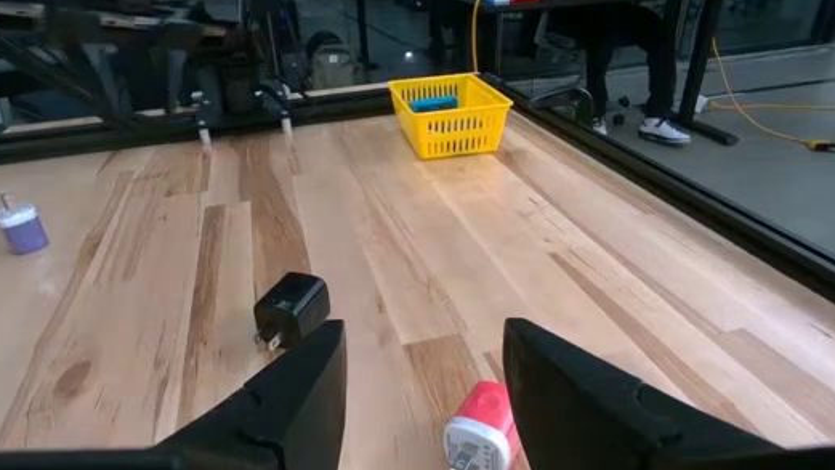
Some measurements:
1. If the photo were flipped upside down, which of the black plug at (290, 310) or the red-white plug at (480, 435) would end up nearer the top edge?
the red-white plug
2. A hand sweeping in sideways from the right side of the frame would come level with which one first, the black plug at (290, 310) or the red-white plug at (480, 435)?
the red-white plug
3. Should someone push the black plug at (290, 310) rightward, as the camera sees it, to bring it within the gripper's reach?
yes
